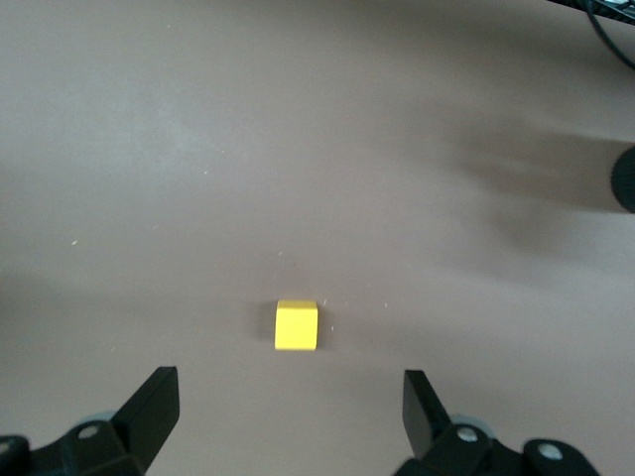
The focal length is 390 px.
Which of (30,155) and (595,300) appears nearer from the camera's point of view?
(30,155)

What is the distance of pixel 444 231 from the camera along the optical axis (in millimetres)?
509

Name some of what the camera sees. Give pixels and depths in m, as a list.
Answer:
- block (297,325): 0.458 m

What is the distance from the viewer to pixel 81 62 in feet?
1.581

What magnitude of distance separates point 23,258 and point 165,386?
1.587 feet

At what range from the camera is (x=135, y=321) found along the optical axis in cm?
50.1

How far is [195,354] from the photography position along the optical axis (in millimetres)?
506

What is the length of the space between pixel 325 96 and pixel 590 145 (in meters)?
0.360

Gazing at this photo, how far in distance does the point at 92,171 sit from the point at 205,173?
145 mm

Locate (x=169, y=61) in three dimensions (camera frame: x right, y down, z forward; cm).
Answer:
(-19.2, -22.7, 48.6)

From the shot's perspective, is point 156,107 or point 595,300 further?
point 595,300

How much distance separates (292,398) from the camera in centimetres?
51.4

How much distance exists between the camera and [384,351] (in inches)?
20.26

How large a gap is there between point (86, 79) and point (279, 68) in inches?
9.64

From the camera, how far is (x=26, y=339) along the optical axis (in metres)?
0.497

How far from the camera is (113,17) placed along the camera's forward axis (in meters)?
0.481

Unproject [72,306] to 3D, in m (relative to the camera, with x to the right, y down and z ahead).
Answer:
(-0.323, 0.088, 0.497)
